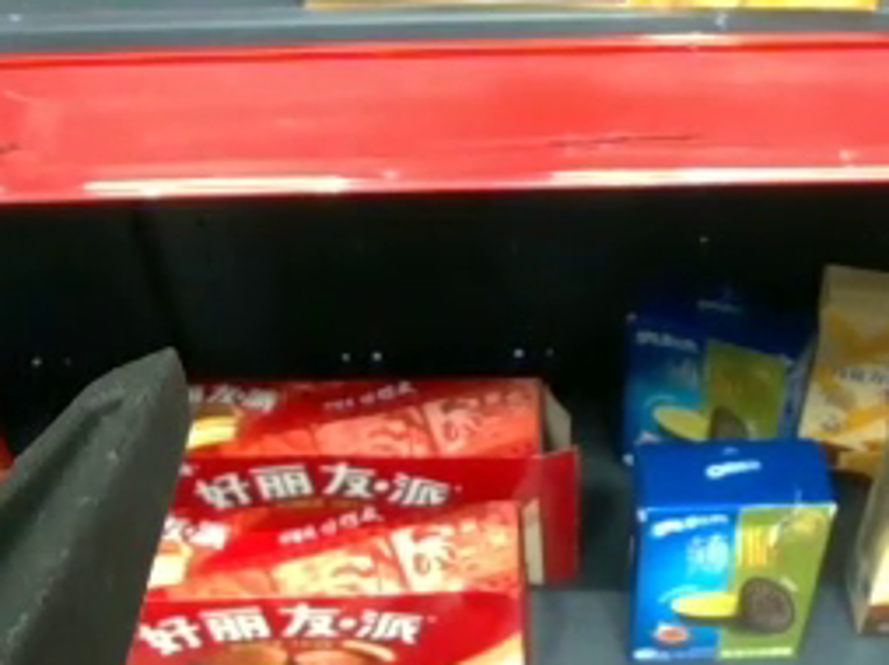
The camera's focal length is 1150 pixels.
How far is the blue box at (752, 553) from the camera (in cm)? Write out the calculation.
True span ~ 9.7 cm
Opposite edges: (638, 553), (824, 553)
Span in pixels = 824 - 638 = 186 px
Distance from the camera = focal length * true span / span in pixels = 1150 * 9.7 / 186 = 60.0 cm
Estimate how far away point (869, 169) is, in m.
0.337
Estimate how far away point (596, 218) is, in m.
0.703
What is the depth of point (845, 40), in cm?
32.1
